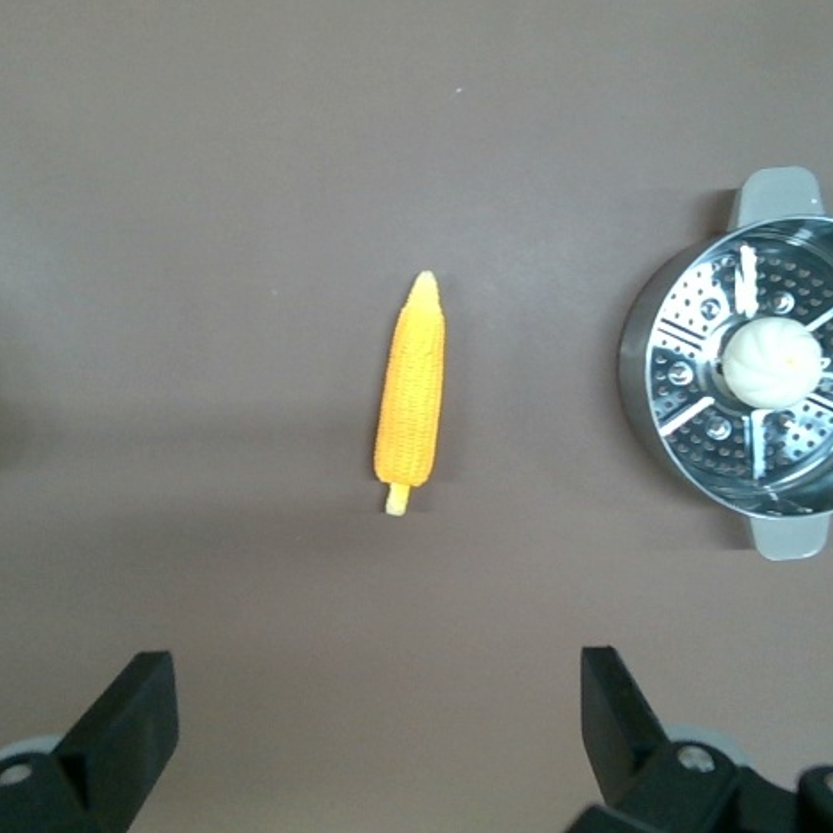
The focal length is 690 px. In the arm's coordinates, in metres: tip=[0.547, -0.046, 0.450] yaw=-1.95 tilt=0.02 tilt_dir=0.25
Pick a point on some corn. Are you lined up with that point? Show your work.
Corn: at (412, 392)
Where the gripper would land: (414, 433)
Gap right in the picture ≈ 0.000 m
Gap up in the picture ≈ 0.033 m
Picture right, in the arm's axes = (cos(yaw), sin(yaw)) = (cos(-1.95), sin(-1.95)) = (-0.370, -0.929)
Picture up, in the arm's axes = (-sin(yaw), cos(yaw)) = (0.929, -0.370)
Move = gap right × picture right + gap up × picture up = 0.000 × (-0.370, -0.929) + 0.033 × (0.929, -0.370) = (0.031, -0.012) m
New position = tip + move = (0.547, -0.046) + (0.031, -0.012) = (0.578, -0.058) m
Length of the move = √(0.031² + (-0.012)²) = 0.033 m
Lined up (within 0.02 m)? 0.033 ≥ 0.02, so no
